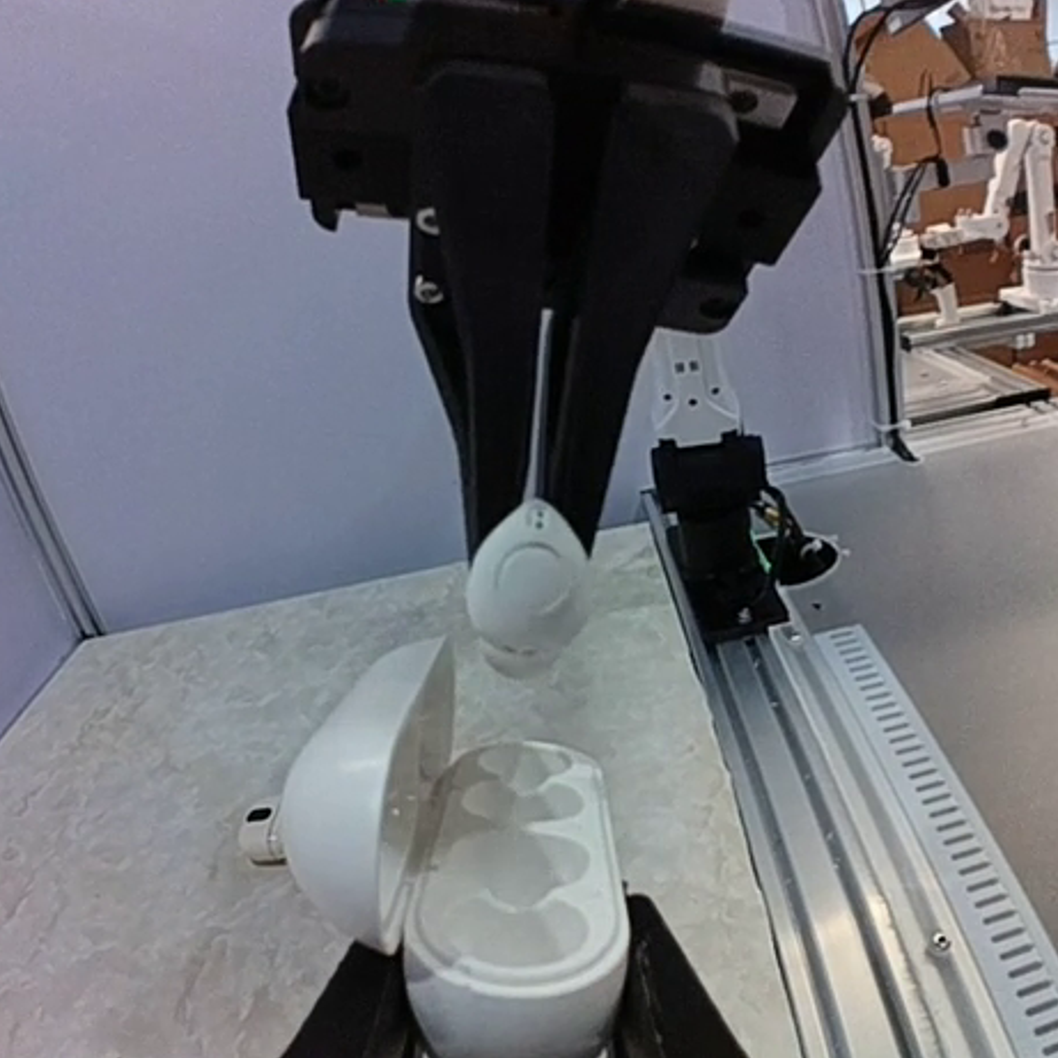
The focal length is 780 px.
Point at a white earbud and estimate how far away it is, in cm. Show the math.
Location: (529, 568)
Opposite edges: (480, 640), (579, 541)
Apparent size = sqrt((579 - 480)^2 + (640 - 541)^2) = 140 px
Physical size: about 1.8 cm
Distance = focal length * physical size / apparent size = 780 * 1.8 / 140 = 10.0 cm
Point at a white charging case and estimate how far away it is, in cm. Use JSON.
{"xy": [473, 866], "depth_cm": 8.3}
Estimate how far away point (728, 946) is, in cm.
33.5
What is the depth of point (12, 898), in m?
0.463
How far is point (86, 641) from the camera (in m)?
0.875
